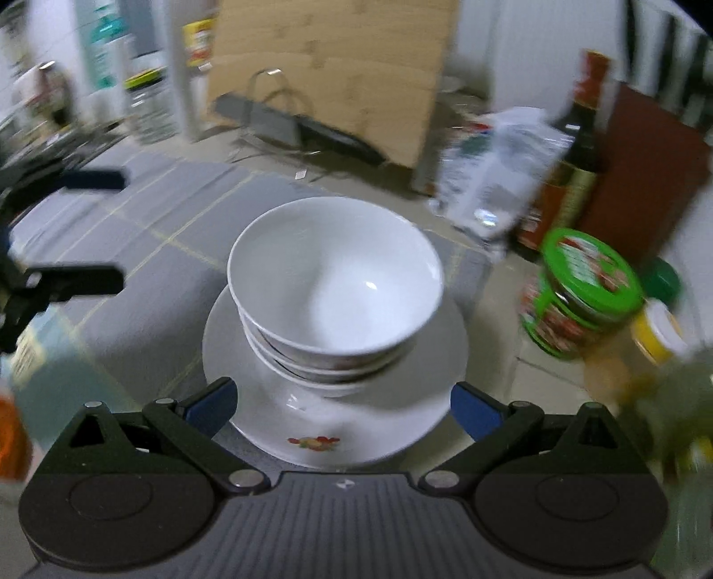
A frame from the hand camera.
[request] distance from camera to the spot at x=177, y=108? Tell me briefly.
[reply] Roughly 17.9 in from the viewpoint.
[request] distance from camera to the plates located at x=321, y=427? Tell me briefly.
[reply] Roughly 7.9 in from the viewpoint.
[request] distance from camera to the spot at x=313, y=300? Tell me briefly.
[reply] Roughly 8.0 in from the viewpoint.
